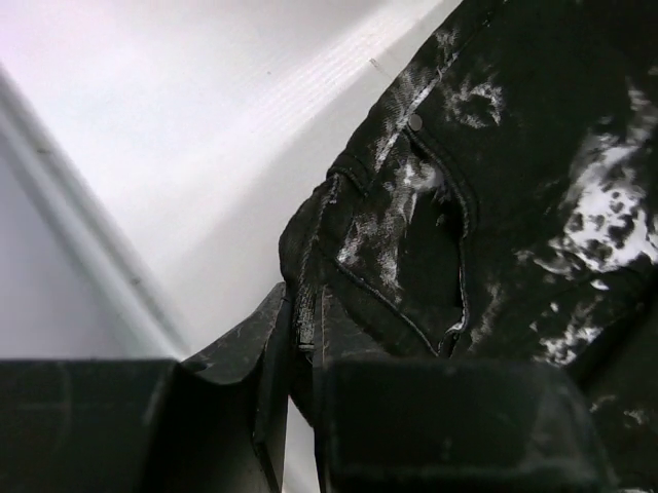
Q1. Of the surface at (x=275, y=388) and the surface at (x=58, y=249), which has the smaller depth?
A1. That would be the surface at (x=275, y=388).

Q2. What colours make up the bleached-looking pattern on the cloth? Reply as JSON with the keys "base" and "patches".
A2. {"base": "black", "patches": "white"}

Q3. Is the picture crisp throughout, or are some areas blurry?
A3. The fabric is fairly sharp, but the left side of the background and the gripper in the foreground look blurry.

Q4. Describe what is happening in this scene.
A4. A robot gripper with dark jaws is at the edge of a dark denim garment, which seems to be held between them. The garment lies over a plain, pale surface, and its stitched seams and a pocket are visible.

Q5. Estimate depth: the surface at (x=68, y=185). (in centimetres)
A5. Around 29.3 cm.

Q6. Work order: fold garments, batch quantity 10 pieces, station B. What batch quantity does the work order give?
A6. The work order gives a batch quantity of 10 pieces.

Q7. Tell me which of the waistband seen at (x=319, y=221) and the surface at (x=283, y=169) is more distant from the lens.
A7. The surface at (x=283, y=169) is further.

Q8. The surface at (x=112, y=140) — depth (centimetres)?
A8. 28.6 cm or so.

